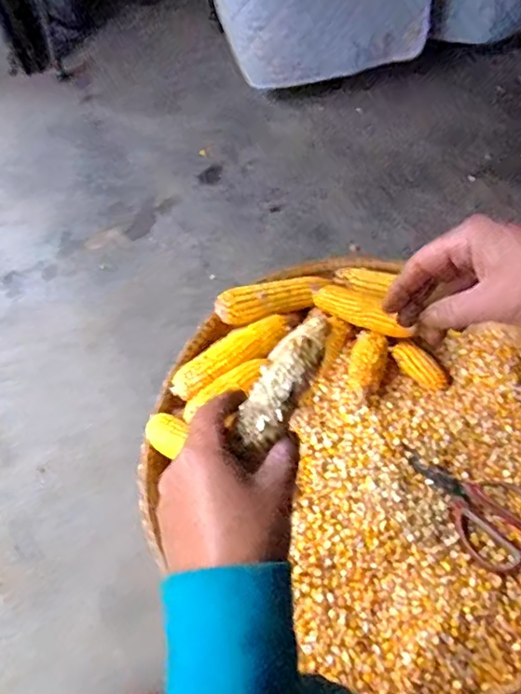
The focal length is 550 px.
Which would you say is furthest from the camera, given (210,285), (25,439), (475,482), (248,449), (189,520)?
(210,285)

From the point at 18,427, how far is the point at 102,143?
62.0 cm

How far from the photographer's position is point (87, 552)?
2.505 feet

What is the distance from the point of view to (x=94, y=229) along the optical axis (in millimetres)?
1000

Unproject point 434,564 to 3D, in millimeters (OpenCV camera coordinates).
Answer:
(200, 250, 635)

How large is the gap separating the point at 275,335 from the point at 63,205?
0.537m

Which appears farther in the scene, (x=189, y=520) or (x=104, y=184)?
(x=104, y=184)

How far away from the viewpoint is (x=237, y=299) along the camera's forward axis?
0.791 meters

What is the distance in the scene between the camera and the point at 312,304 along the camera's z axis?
2.732ft

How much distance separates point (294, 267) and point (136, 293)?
27.7 centimetres

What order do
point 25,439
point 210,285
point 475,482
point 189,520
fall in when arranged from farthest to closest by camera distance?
point 210,285, point 25,439, point 475,482, point 189,520

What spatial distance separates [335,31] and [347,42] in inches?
1.28

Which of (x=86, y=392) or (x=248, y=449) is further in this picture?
(x=86, y=392)

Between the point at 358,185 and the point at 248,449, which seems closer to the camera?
the point at 248,449

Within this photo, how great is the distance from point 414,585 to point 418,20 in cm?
100.5

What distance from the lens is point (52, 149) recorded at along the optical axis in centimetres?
112.2

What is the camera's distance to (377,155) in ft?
3.337

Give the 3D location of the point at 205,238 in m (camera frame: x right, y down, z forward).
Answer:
(-0.099, -0.196, 0.973)

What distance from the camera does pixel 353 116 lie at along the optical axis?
1099 millimetres

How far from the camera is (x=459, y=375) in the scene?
0.782m

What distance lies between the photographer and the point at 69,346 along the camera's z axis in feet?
2.952

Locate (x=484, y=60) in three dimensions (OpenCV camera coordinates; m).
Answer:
(0.478, -0.614, 1.139)

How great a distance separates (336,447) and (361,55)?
0.798 metres
